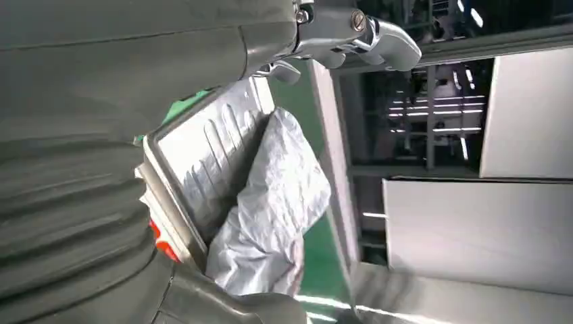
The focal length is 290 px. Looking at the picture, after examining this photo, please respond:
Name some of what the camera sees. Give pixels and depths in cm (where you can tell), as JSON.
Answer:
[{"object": "tray", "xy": [202, 155]}, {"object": "parcel", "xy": [269, 202], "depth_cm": 34.9}]

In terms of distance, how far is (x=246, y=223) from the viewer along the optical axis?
1.099ft

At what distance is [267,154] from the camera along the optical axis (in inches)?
15.49

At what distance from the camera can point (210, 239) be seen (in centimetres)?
34.3

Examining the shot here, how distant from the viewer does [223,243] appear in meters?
0.319

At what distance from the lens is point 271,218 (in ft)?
1.136

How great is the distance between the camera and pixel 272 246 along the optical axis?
337mm

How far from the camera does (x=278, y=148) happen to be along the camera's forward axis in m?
0.401

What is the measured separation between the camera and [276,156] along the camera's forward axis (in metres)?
0.393
